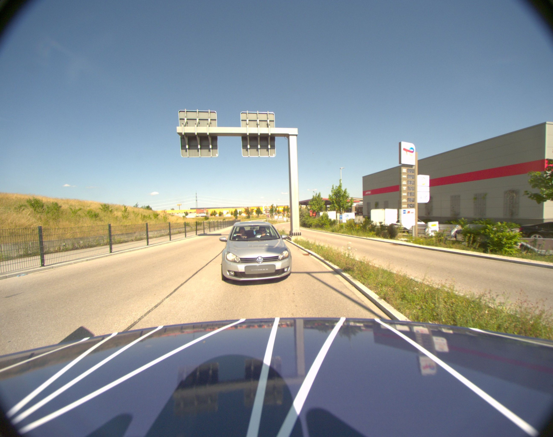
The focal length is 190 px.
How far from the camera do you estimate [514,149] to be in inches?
714

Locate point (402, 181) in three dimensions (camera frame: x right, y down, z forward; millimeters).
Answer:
(7775, -2453, 12137)

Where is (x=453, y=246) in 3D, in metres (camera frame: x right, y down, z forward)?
(9.22, 1.34, 10.18)

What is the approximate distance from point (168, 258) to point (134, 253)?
303 centimetres

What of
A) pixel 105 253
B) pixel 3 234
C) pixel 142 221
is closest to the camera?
pixel 105 253

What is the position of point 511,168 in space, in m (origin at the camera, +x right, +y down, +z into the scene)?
(22.16, -4.89, 18.37)

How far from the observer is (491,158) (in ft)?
65.2

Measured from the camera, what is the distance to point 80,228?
16.8m

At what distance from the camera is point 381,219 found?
21.0 meters

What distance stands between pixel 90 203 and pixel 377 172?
47524mm

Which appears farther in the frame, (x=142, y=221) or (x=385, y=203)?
(x=385, y=203)

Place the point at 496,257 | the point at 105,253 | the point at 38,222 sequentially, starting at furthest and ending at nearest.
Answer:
the point at 38,222
the point at 105,253
the point at 496,257

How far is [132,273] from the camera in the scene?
20.6ft

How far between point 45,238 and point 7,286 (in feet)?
39.9

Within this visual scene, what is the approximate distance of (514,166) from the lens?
18.2 meters

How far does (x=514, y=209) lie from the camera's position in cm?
1827

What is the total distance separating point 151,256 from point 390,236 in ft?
50.5

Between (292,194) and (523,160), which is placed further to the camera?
(523,160)

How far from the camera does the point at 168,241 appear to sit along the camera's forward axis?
16148mm

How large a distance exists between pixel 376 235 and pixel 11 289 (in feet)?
56.1

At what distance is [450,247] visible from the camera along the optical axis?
895 cm

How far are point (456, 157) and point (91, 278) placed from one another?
109 feet

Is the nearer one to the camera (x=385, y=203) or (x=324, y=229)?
(x=324, y=229)
